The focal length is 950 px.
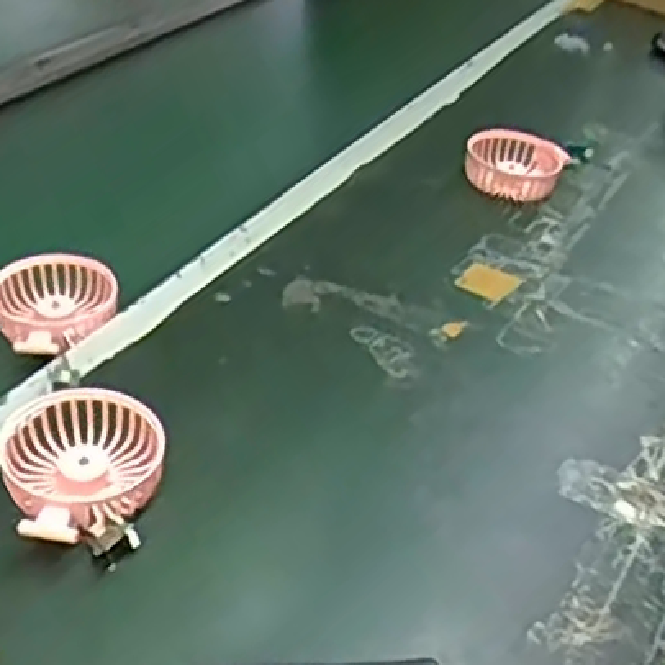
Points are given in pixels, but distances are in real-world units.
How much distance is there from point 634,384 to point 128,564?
39.8cm

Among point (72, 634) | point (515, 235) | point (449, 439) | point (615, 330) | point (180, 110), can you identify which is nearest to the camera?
point (72, 634)

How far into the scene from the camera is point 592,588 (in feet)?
1.746

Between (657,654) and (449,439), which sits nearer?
(657,654)

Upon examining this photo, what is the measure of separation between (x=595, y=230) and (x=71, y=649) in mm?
596

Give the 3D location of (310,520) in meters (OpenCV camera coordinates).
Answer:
(-0.013, 0.108, 0.542)

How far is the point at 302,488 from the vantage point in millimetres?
561

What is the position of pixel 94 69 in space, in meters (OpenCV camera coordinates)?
(-0.288, -0.316, 1.186)

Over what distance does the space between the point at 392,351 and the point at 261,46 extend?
844 mm

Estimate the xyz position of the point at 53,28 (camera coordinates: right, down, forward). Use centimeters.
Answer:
(-41.0, -44.4, 144.9)

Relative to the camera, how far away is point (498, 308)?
0.756 meters

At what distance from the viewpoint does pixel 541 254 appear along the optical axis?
32.76 inches

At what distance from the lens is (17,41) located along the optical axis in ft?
4.772

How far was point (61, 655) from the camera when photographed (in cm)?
46.3

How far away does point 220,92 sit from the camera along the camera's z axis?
125.7cm

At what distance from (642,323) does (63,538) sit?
0.491m

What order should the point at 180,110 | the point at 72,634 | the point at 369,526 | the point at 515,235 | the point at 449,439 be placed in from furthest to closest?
1. the point at 180,110
2. the point at 515,235
3. the point at 449,439
4. the point at 369,526
5. the point at 72,634

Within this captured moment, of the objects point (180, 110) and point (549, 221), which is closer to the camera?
point (549, 221)

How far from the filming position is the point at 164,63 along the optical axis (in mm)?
1220

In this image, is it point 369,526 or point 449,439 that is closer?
point 369,526

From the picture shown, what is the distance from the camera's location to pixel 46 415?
56.2 centimetres

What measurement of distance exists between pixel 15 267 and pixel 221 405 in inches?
8.32

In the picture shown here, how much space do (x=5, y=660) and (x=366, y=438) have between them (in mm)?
253
